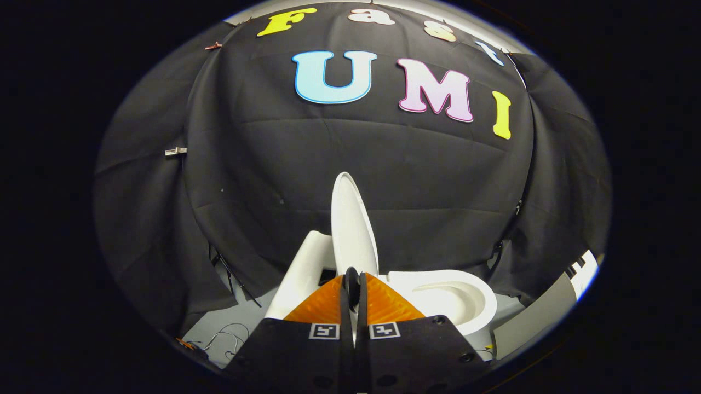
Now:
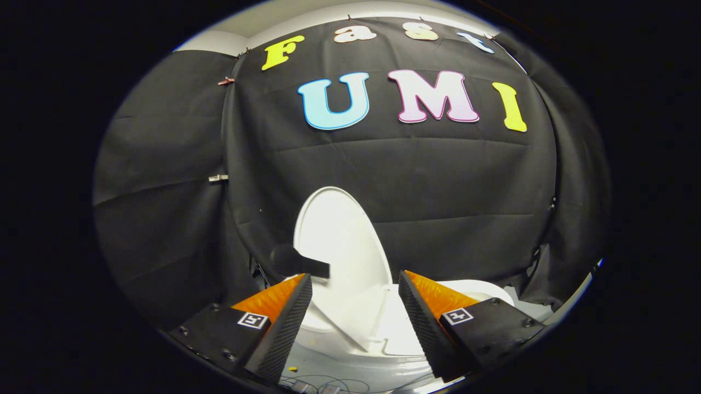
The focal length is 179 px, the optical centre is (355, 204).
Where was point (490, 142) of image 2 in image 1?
[478, 143]
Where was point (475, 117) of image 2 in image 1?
[470, 118]
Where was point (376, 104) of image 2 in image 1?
[378, 86]
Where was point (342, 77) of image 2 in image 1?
[347, 53]
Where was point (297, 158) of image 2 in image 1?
[275, 131]
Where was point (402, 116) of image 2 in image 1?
[402, 103]
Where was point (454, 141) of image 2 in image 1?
[446, 136]
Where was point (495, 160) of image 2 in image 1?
[479, 160]
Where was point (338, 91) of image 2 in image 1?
[339, 66]
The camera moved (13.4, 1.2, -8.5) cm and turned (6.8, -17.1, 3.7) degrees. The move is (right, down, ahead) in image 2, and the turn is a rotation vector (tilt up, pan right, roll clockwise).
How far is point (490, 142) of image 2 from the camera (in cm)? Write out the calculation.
Same point in image 1: (478, 143)
Lens distortion: too large to triangulate
Estimated depth ≈ 58.2 cm
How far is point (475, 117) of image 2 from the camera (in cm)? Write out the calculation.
Same point in image 1: (470, 118)
Lens distortion: too large to triangulate
Estimated depth ≈ 56.3 cm
